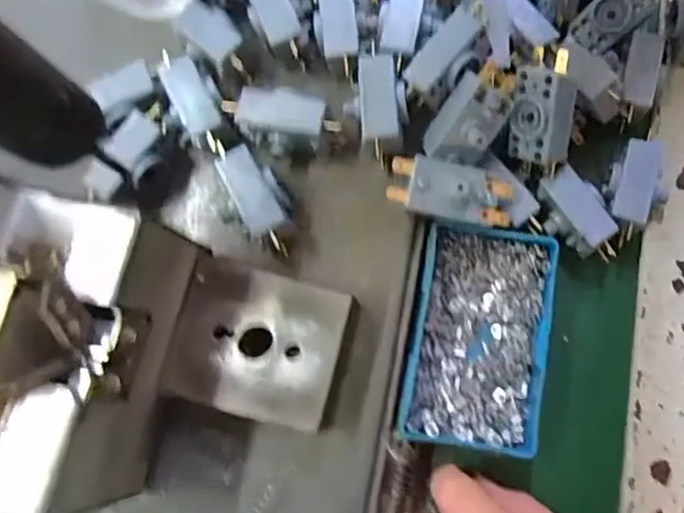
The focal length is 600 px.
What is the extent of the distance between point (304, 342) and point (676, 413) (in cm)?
20.0

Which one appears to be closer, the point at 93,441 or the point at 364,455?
the point at 93,441

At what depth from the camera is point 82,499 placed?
264 mm

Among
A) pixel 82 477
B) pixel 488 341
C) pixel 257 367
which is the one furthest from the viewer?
pixel 488 341

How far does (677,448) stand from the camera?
29.7cm

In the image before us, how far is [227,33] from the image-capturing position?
336 mm

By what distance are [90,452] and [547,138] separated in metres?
0.254

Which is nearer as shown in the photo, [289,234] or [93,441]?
[93,441]

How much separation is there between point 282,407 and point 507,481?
125 mm

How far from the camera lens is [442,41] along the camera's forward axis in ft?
1.008

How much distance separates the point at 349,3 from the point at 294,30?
1.33 inches

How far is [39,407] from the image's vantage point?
252 mm

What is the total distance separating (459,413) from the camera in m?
0.315

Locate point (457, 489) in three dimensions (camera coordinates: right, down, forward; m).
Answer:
(0.055, 0.110, 0.280)

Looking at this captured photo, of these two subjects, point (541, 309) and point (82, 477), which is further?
point (541, 309)

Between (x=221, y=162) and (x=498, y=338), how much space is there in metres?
0.176

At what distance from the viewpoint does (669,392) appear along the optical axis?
0.999ft

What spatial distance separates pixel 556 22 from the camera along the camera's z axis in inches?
13.24

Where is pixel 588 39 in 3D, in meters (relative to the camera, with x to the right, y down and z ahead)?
(0.148, -0.130, 0.339)

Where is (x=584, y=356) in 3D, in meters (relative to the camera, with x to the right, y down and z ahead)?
(0.138, 0.057, 0.326)

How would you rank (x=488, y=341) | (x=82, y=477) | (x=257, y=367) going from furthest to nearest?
(x=488, y=341), (x=257, y=367), (x=82, y=477)

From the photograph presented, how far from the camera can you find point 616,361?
1.060 feet

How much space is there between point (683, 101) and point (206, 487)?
344 mm
